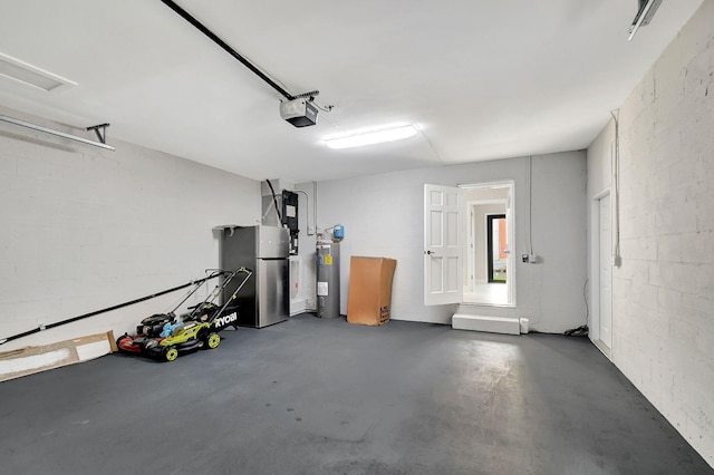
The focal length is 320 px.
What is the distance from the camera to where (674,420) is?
2.22 m

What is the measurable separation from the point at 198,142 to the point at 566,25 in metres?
4.07

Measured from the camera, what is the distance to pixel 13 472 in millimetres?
1818

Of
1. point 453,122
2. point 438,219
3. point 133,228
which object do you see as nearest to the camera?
point 453,122

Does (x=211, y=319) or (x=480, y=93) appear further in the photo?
(x=211, y=319)

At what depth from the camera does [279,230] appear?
19.1ft

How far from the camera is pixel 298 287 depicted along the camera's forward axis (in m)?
6.55

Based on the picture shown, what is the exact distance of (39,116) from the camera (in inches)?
136

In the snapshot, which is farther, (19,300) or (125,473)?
(19,300)

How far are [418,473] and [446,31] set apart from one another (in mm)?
2736

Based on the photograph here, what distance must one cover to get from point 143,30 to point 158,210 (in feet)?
10.2

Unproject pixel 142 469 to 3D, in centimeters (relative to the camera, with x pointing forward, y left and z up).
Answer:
(182, 123, -134)

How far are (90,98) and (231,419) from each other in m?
3.19

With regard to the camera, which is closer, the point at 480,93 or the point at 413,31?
the point at 413,31

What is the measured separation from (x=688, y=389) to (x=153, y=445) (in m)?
3.49

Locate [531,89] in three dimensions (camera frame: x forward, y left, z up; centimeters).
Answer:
(289, -160, 135)

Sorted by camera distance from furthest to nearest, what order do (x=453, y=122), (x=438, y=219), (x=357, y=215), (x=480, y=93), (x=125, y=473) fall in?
(x=357, y=215) → (x=438, y=219) → (x=453, y=122) → (x=480, y=93) → (x=125, y=473)

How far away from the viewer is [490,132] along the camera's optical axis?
3.95m

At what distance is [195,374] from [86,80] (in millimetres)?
2874

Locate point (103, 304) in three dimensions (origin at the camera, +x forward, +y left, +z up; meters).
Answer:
(3.95, 3.17, -0.84)

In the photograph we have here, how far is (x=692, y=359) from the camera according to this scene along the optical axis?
2002 millimetres

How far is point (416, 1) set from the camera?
6.06 ft

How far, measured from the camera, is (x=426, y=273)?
507 cm
